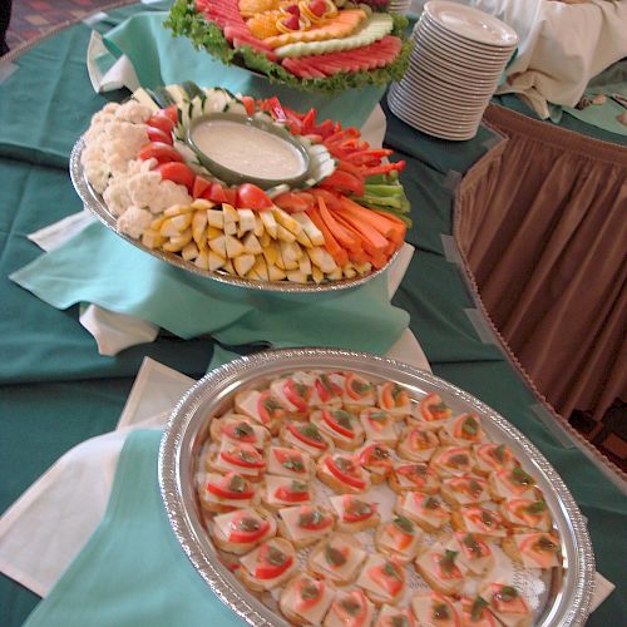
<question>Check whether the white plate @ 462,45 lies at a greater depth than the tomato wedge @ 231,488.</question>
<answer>Yes</answer>
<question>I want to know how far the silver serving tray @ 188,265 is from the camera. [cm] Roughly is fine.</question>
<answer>127 cm</answer>
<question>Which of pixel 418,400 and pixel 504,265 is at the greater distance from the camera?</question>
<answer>Pixel 504,265</answer>
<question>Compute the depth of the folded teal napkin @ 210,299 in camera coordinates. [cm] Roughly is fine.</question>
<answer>132 cm</answer>
